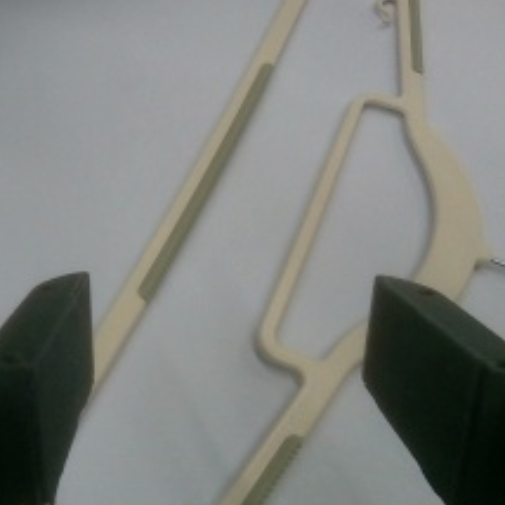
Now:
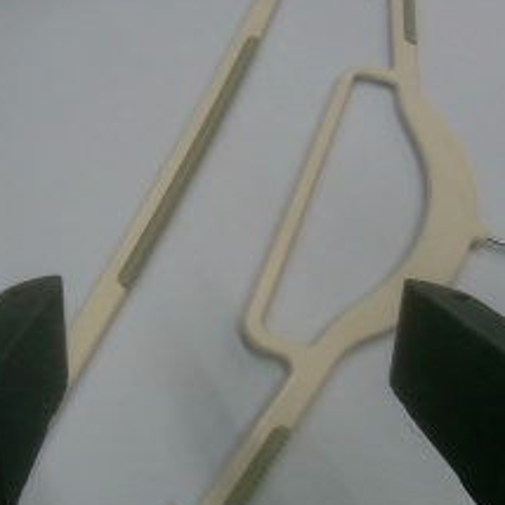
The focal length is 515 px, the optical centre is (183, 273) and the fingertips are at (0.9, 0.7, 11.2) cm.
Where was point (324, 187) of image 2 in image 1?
[335, 209]
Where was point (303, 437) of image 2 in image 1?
[315, 447]
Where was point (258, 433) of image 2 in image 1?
[272, 441]
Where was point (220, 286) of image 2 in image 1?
[236, 301]
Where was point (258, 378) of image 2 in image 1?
[271, 390]
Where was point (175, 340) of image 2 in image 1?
[193, 352]
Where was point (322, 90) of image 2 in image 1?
[333, 117]
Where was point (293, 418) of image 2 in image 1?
[305, 428]
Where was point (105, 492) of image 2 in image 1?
[124, 495]
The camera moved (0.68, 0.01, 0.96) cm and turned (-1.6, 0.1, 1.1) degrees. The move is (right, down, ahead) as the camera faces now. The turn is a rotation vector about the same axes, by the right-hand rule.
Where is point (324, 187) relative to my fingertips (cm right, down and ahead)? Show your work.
Same point in image 1: (335, 209)
Lens distortion: small
With the camera's turn undone = (335, 209) rotated by (1.6, -0.1, -1.1) degrees = (333, 191)
Shift in x = 333 - 324 = 9 px, too small to triangulate
Estimated depth: about 21.5 cm
Right of the camera = (x - centre x) * depth / focal length = (324 - 183) * 21.5 / 515 = 5.9 cm
Down from the camera = (y - centre y) * depth / focal length = (187 - 273) * 21.5 / 515 = -3.6 cm
From the fingertips = (right, down, depth) - fingertips = (5.9, -3.6, 21.5) - (0.9, 0.7, 11.2) = (5.0, -4.3, 10.3) cm
Would closing now pinch that exact spot? no
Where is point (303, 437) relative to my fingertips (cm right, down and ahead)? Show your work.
Same point in image 1: (315, 447)
Lens distortion: small
With the camera's turn undone = (315, 447) rotated by (1.6, -0.1, -1.1) degrees = (316, 429)
Shift in x = 316 - 303 = 13 px
Pixels from centre = 316 - 183 = 133 px
Depth = (focal length * move right - pixels from centre * move ahead) / shift = (515 * 0.68 - 133 * 0.96) / 13 = (350.2 - 127.68) / 13 = 222.52 / 13 = 17.1 cm
Right of the camera = (x - centre x) * depth / focal length = (303 - 183) * 17.1 / 515 = 4.0 cm
Down from the camera = (y - centre y) * depth / focal length = (437 - 273) * 17.1 / 515 = 5.4 cm
From the fingertips = (right, down, depth) - fingertips = (4.0, 5.4, 17.1) - (0.9, 0.7, 11.2) = (3.1, 4.7, 5.9) cm
Would closing now pinch that exact spot? no
